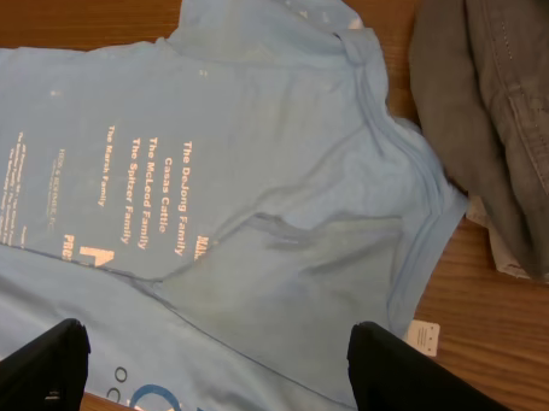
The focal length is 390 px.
Question: From the wrist cam's point of view, where is the gray garment near x=514, y=125 relative to the gripper's aim, horizontally and vertically?
Answer: 7.2 in to the right, 0.5 in up

Question: Tell me how far into the scene the T-shirt near x=176, y=189 sits, measured from the camera.
Answer: approx. 15.5 in

Question: At what distance from the camera does the gray garment near x=514, y=125 appear?
Answer: approx. 9.5 in

Question: The T-shirt near x=176, y=189 is on the left or the right of the end effector?
Answer: left

